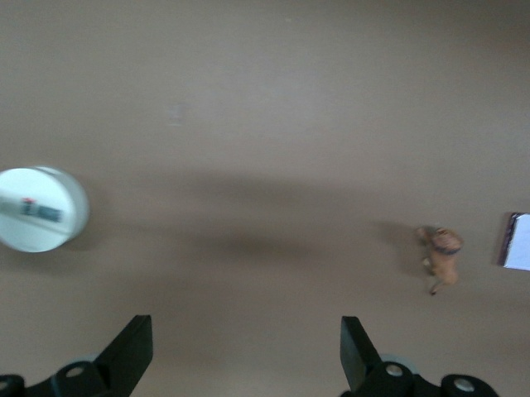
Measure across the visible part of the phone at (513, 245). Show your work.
Physical size ≈ 9.0 cm
Opposite edges: (513, 212), (513, 269)
Apparent size = 269 − 212 = 57 px
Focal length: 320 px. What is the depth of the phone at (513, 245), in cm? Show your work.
Distance = focal length × physical size / apparent size = 320 × 9.0 / 57 = 50.5 cm
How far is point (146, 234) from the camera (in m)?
0.477
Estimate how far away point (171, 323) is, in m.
0.509
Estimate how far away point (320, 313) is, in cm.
50.9
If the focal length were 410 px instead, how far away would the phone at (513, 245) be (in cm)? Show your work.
Distance = focal length × physical size / apparent size = 410 × 9.0 / 57 = 64.7 cm
